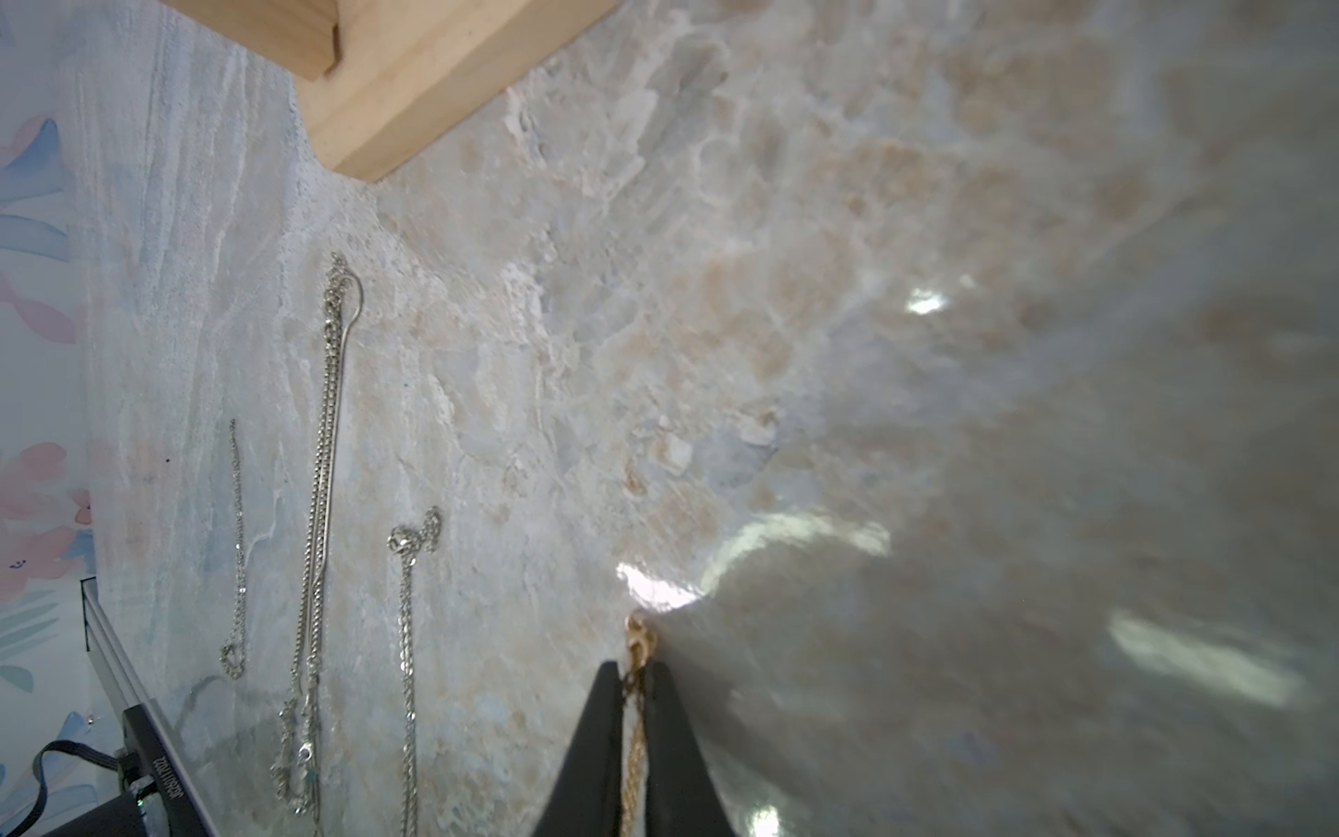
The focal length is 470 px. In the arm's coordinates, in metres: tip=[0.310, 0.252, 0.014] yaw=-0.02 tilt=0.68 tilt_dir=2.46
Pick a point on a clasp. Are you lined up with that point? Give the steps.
Clasp: at (639, 639)
Where the gripper would land if lowered straight down: (643, 686)
Error right in the image ≈ -0.003 m
Error up in the image ≈ 0.008 m
Image right, in the arm's axes = (cos(yaw), sin(yaw)) = (cos(-0.02), sin(-0.02)) = (1.000, -0.020)
Image up, in the arm's axes = (-sin(yaw), cos(yaw)) = (0.020, 1.000)
Move = error right * image right + error up * image up = -0.003 * (1.000, -0.020) + 0.008 * (0.020, 1.000) = (-0.003, 0.008) m
New position = tip + move = (0.310, 0.252) + (-0.003, 0.008) = (0.307, 0.260) m
Length of the move = sqrt((-0.003)^2 + 0.008^2) = 0.009 m
Lined up (within 0.02 m)? 0.009 < 0.02, so yes
